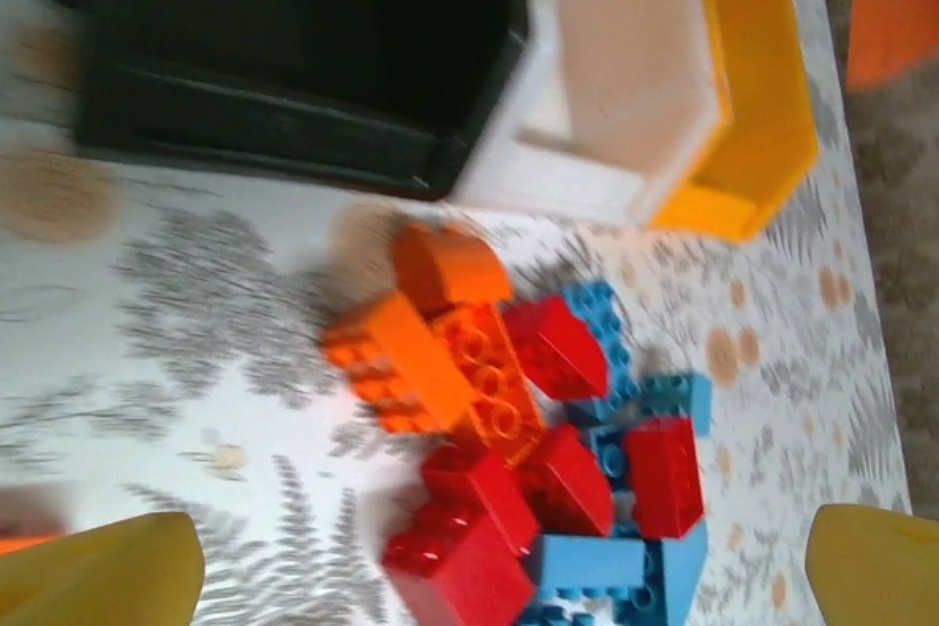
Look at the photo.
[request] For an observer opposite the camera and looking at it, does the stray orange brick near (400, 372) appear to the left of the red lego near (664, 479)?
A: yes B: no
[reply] B
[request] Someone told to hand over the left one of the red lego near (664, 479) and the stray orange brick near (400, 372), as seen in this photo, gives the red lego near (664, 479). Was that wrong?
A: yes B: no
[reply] A
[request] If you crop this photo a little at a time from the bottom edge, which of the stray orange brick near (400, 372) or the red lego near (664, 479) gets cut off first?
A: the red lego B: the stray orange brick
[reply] A
